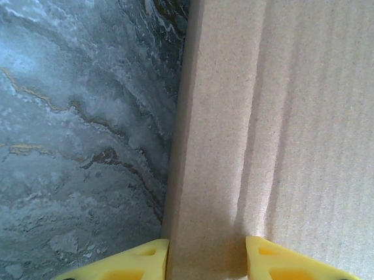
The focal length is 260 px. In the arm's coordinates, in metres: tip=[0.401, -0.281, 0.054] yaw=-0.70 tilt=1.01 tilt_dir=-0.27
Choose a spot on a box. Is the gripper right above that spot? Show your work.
Box: at (316, 131)
Where the gripper would land: (205, 253)
Error right in the image ≈ 0.046 m
Error up in the image ≈ 0.045 m
Image right, in the arm's axes = (cos(yaw), sin(yaw)) = (cos(-0.70), sin(-0.70)) = (0.765, -0.644)
Image up, in the arm's axes = (-sin(yaw), cos(yaw)) = (0.644, 0.765)
Move = error right × image right + error up × image up = 0.046 × (0.765, -0.644) + 0.045 × (0.644, 0.765) = (0.064, 0.005) m
Goal = tip + move = (0.401, -0.281) + (0.064, 0.005) = (0.465, -0.276) m
Length of the move = √(0.064² + 0.005²) = 0.064 m
Lined up (within 0.02 m)? 0.064 ≥ 0.02, so no
